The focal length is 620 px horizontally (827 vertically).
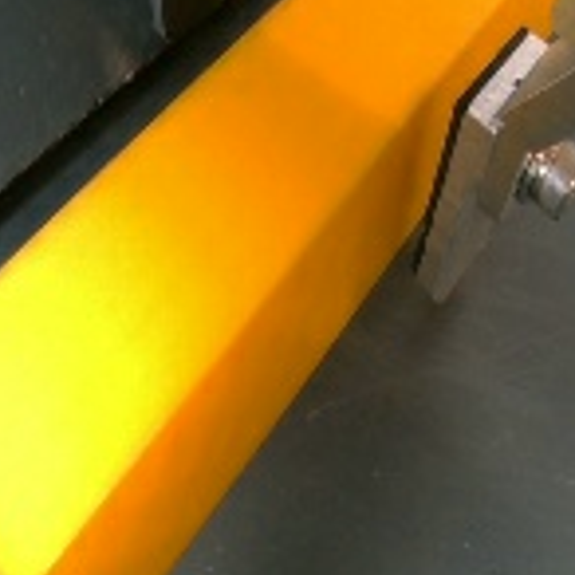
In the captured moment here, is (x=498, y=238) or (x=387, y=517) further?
(x=498, y=238)

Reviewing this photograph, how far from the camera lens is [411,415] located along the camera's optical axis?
0.428 feet

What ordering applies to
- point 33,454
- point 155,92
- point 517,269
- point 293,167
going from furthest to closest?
point 155,92
point 517,269
point 293,167
point 33,454

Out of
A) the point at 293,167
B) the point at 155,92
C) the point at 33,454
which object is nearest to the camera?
the point at 33,454

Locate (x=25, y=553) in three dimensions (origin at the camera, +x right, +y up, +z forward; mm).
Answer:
(-35, -26, 81)

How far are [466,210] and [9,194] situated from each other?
11.3 cm

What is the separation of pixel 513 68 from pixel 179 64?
0.101 m

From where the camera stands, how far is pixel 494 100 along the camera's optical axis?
10.8cm

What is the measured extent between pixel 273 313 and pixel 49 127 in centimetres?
8.2

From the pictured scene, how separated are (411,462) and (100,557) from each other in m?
0.063

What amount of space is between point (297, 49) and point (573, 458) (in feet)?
0.273

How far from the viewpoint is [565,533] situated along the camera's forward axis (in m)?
0.120

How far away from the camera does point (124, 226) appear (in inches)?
4.13

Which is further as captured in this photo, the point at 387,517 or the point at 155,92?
the point at 155,92

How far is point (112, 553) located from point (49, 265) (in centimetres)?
3.6

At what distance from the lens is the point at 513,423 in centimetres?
12.9

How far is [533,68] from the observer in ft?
0.332

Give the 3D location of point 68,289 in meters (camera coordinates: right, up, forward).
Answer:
(-0.036, 0.000, 0.099)

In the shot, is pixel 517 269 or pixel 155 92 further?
pixel 155 92

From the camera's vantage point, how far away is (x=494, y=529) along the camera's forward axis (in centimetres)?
12.0

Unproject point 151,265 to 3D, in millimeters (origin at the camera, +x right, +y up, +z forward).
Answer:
(-23, 3, 101)

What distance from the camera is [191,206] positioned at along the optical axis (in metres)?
0.107

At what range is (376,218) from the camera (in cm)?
12.6
